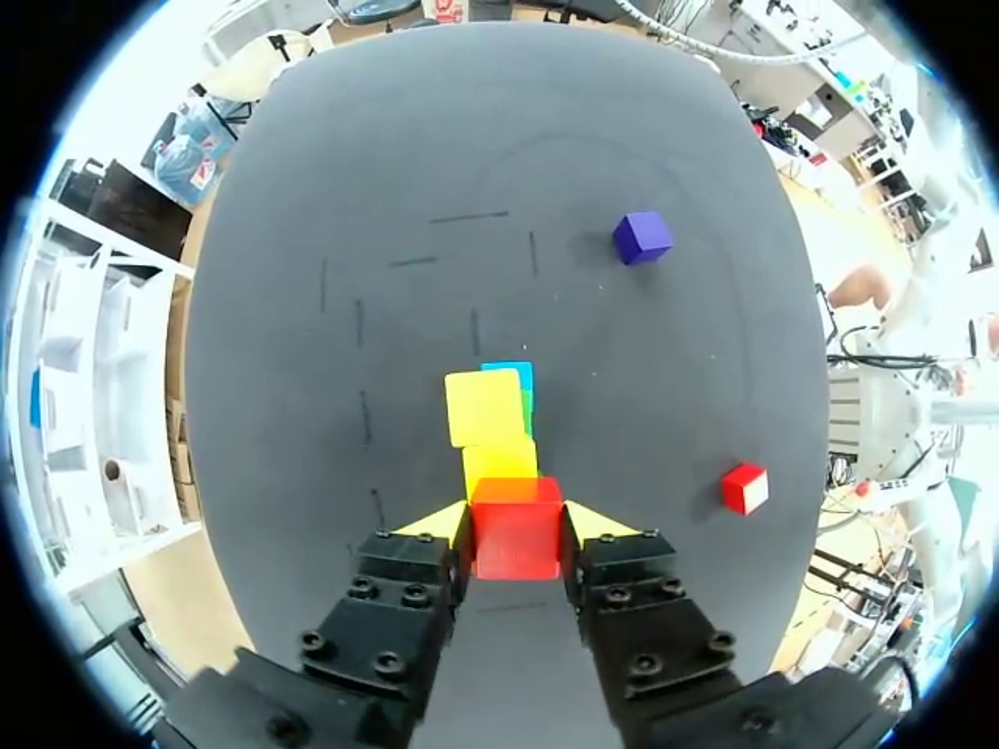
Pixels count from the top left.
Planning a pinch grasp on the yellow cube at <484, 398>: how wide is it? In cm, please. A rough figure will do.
about 3 cm

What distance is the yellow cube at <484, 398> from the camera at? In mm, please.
about 133 mm

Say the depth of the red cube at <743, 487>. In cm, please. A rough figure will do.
about 20 cm

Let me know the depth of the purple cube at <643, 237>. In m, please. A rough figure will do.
about 0.20 m

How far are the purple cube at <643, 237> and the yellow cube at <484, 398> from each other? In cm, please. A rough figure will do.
about 16 cm

